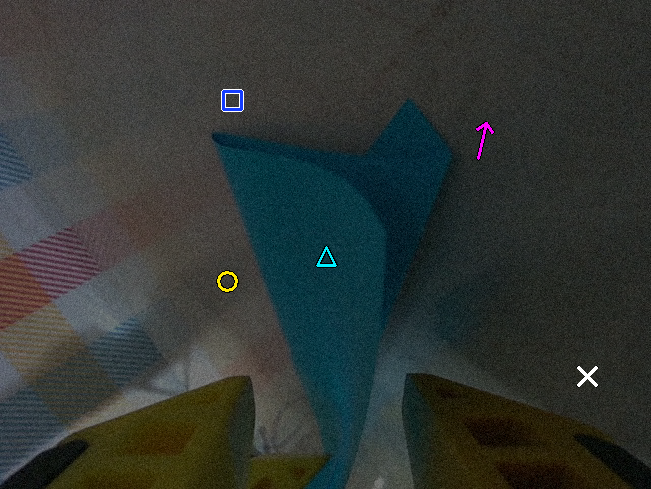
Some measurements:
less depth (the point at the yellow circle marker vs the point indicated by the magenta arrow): point indicated by the magenta arrow
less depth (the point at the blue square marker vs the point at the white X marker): point at the white X marker
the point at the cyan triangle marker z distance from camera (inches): 4
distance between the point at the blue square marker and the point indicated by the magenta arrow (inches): 3
